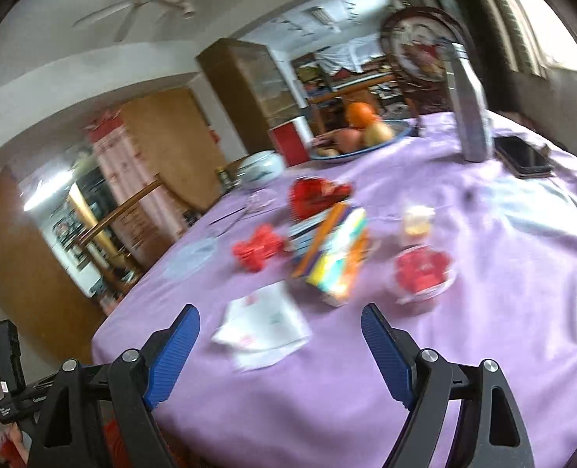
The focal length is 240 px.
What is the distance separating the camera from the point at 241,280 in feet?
1.024

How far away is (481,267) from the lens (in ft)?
0.533

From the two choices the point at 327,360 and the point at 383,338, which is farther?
the point at 327,360

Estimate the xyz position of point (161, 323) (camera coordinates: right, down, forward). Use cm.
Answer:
(-18.5, 13.0, 29.4)

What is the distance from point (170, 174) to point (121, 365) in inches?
91.19

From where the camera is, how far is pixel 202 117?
2480mm

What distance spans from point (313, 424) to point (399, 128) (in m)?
0.698

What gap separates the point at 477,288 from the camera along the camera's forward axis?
0.489 ft

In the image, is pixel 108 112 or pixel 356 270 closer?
pixel 356 270

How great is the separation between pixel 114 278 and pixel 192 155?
6.271ft

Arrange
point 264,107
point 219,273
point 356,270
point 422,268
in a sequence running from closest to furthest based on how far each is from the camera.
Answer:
point 422,268, point 356,270, point 219,273, point 264,107

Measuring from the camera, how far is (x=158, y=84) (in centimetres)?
178.0

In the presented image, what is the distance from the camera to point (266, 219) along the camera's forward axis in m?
0.458

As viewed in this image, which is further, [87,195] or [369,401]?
[87,195]

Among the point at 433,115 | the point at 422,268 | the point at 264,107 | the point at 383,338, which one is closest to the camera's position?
the point at 383,338

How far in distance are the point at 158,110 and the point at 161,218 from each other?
3.766 feet

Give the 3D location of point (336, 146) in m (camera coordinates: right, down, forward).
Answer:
(0.130, -0.236, 0.609)

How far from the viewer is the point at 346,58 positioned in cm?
399.4

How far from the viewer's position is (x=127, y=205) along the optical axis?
0.880m

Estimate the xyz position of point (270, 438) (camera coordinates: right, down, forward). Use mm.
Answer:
(-10, 131, 111)

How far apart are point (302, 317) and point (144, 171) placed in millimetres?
2057

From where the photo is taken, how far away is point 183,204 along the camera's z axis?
3.560ft

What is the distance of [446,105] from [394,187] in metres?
0.384
